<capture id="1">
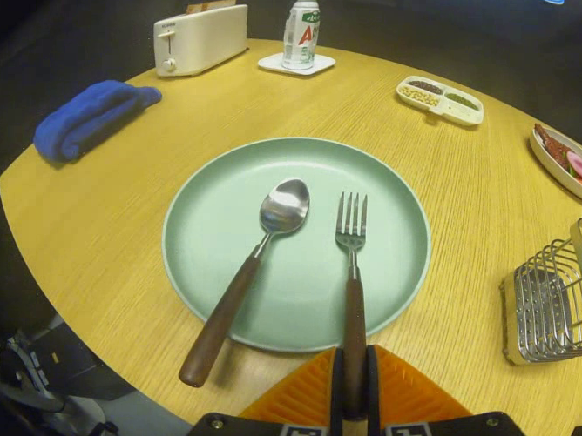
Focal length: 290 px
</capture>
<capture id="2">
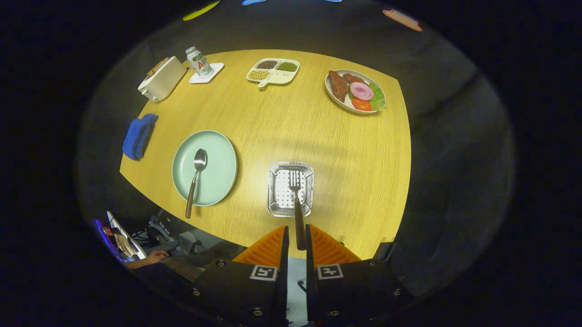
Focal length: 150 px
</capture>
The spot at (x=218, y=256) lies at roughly 22.7 in from the camera.
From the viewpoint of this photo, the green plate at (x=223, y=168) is 13.1 in away.
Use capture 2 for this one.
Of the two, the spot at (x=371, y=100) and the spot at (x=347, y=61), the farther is the spot at (x=347, y=61).
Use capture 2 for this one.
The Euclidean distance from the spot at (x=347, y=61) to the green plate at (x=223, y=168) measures 25.1 in.
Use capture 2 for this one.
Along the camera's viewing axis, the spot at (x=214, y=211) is 12.6 in out.
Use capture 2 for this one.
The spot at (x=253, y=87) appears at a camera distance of 15.1 in.
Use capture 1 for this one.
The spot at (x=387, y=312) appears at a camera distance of 6.7 in.
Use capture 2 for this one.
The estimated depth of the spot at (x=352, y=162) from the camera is 13.5 in.
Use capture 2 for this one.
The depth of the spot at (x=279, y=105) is 14.7 in.
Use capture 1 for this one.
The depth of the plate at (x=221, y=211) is 9.7 in.
